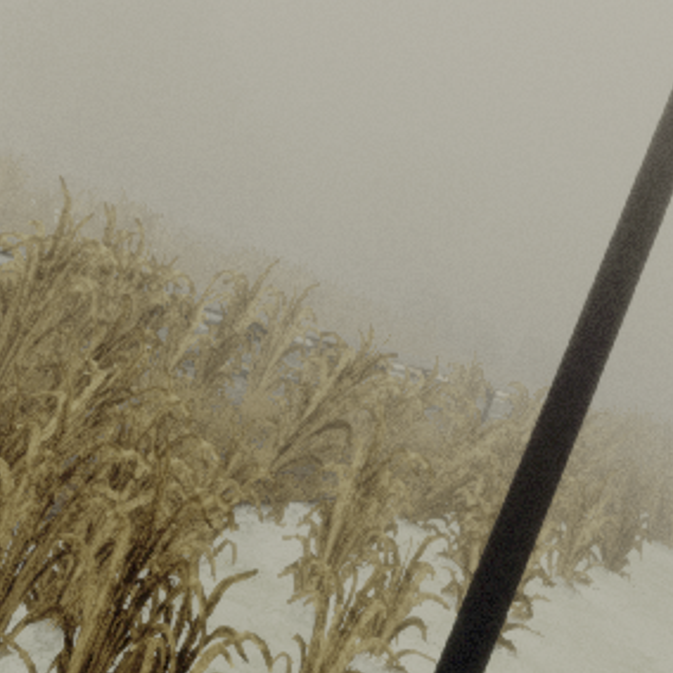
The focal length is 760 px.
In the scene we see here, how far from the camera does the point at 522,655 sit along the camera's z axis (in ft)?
29.9

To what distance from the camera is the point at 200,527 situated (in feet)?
18.3

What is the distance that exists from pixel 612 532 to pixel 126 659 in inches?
405

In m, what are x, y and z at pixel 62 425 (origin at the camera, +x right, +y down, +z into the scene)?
(-1.46, 0.42, 4.20)

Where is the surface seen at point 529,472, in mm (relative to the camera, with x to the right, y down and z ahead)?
(1282, 833, 5378)

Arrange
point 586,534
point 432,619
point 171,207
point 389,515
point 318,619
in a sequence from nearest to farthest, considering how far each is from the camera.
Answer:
point 318,619, point 389,515, point 432,619, point 586,534, point 171,207

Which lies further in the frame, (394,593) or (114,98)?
(114,98)

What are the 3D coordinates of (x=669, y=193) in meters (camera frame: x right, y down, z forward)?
(2.30, -1.02, 5.17)

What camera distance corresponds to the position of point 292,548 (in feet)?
27.4

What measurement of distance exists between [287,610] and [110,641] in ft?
12.7

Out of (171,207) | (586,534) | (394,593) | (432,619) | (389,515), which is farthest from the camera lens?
(171,207)

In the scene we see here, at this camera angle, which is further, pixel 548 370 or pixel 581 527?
pixel 548 370

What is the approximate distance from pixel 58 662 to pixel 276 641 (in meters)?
3.64

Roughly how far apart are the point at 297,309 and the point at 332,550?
4.48 m

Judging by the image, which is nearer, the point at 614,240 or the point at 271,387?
the point at 614,240

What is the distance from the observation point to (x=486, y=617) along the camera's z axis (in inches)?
214

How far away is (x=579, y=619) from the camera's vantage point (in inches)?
449

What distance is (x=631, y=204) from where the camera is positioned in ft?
17.1
